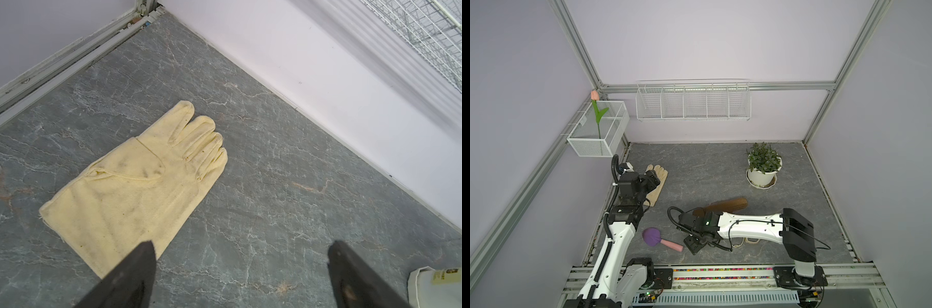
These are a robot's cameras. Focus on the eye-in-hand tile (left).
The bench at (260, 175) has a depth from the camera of 40.2 centimeters.
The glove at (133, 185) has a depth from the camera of 28.8 centimeters.
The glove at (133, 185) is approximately 13.5 centimeters in width.
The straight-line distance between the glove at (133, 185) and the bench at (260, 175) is 21.4 centimeters.
